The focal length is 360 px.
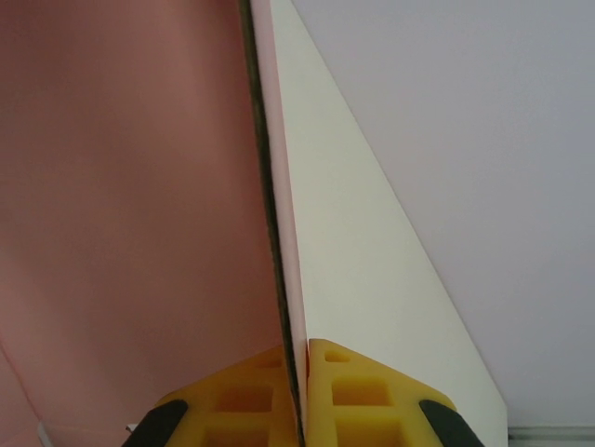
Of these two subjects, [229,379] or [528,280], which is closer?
[229,379]

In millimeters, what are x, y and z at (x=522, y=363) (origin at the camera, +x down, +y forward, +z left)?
(202, 517, -320)

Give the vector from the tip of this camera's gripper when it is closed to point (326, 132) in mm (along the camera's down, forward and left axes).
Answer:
(-139, 323, -30)

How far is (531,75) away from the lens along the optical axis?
0.370 meters

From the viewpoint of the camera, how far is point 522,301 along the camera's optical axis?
479 mm

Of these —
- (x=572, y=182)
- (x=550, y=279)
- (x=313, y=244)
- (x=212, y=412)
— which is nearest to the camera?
(x=212, y=412)

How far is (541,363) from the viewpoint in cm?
50.2

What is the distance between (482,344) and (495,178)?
0.852 ft

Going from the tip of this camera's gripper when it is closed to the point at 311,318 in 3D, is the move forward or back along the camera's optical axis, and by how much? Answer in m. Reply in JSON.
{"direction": "forward", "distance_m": 0.192}

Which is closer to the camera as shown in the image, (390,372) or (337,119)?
(390,372)

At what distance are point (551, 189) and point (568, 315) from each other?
0.172 m

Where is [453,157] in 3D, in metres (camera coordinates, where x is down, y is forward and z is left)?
(-0.080, 0.445, -0.189)

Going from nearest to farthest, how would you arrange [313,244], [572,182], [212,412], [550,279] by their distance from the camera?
[212,412]
[313,244]
[572,182]
[550,279]

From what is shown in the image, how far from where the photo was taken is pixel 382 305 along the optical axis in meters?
0.380

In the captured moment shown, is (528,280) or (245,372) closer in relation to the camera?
(245,372)

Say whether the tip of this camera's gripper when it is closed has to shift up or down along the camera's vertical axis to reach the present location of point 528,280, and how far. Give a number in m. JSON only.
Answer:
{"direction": "down", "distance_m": 0.038}

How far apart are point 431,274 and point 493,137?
0.200m

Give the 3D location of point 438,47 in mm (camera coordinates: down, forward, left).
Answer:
(-196, 402, -155)

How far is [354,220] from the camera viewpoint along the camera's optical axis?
0.395m

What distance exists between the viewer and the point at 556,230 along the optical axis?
42.0 cm

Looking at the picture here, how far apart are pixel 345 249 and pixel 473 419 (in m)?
0.300

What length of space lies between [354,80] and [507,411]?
54.9cm

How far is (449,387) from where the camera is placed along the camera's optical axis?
17.13 inches

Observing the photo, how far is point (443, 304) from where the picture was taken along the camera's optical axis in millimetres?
511

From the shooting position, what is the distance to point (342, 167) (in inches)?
16.38

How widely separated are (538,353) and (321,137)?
0.422m

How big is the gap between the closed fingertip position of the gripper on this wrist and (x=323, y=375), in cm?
2.2
